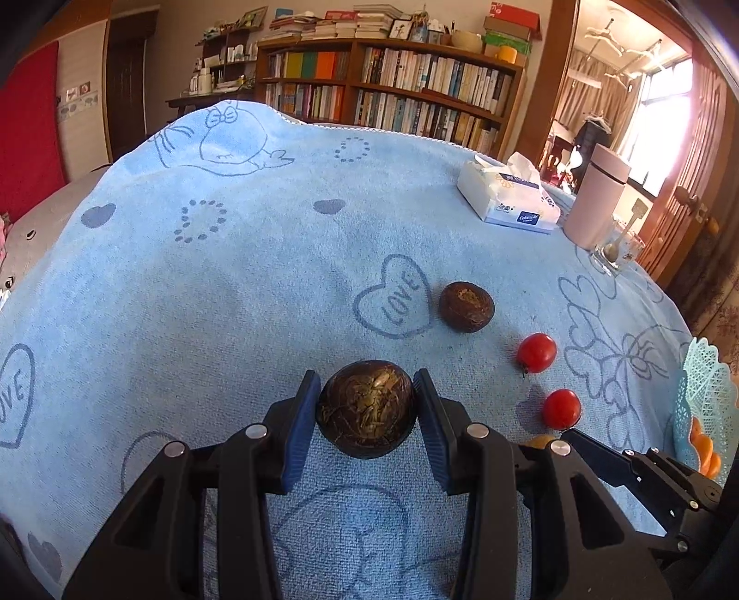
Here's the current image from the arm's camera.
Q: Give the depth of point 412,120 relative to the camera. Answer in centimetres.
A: 115.3 centimetres
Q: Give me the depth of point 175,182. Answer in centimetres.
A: 21.3 centimetres
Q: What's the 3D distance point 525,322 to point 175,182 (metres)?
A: 0.343 metres
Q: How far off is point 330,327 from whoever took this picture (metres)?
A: 0.174 metres
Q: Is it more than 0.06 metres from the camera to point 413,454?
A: yes
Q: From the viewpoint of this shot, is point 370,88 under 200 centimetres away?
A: yes
